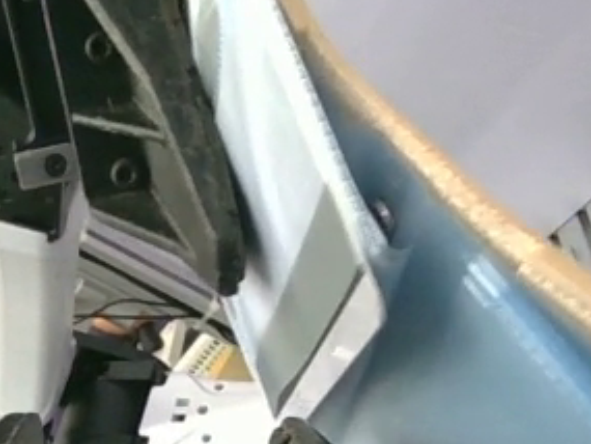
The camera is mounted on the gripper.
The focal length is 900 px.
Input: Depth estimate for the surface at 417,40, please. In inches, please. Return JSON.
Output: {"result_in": 26.7}
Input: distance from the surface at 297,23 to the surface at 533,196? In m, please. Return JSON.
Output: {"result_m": 0.657}
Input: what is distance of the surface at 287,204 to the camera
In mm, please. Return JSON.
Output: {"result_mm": 137}
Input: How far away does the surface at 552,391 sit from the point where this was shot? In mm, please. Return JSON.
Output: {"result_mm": 103}
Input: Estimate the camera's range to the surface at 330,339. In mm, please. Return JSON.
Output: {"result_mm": 133}
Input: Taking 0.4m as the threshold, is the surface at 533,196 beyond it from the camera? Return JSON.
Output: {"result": true}
